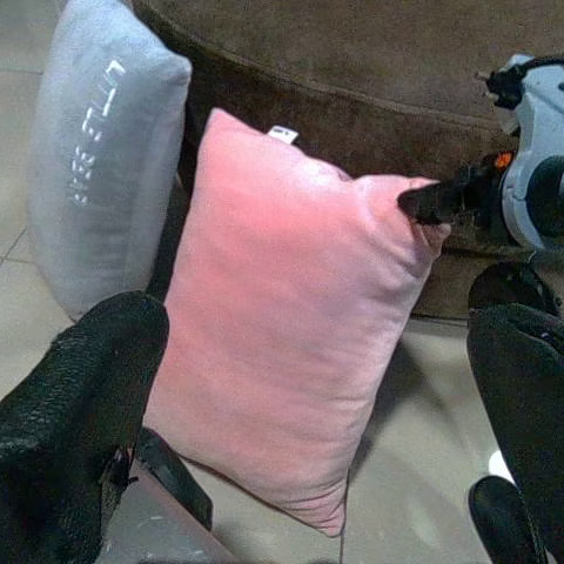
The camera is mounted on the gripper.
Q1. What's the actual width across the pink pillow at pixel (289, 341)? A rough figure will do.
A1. 24 cm.

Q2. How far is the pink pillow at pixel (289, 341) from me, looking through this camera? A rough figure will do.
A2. 45 cm.

